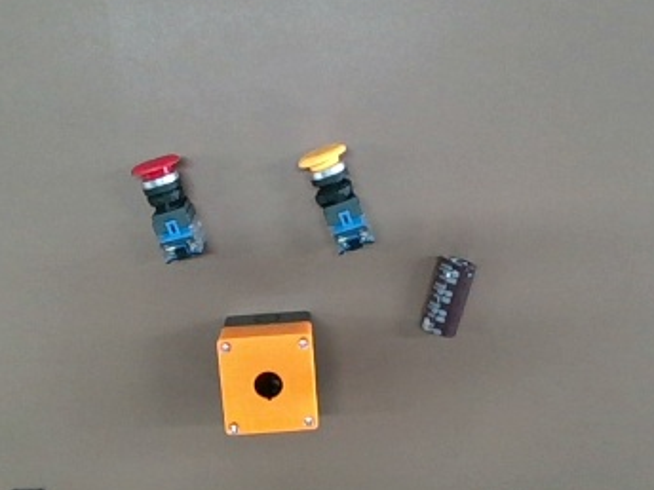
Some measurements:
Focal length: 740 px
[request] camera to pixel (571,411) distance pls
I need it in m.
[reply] Relative to the camera, pixel (571,411) sits at a depth of 0.641 m.
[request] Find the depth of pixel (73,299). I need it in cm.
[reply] From the lens, pixel (73,299) is about 60.3 cm away.
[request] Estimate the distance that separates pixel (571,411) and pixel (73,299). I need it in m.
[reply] The estimated distance from pixel (73,299) to pixel (571,411) is 0.435 m.
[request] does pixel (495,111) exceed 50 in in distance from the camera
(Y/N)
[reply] N.
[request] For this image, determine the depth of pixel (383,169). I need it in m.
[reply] The distance between the lens and pixel (383,169) is 0.591 m.
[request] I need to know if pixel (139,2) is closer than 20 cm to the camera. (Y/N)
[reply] N.
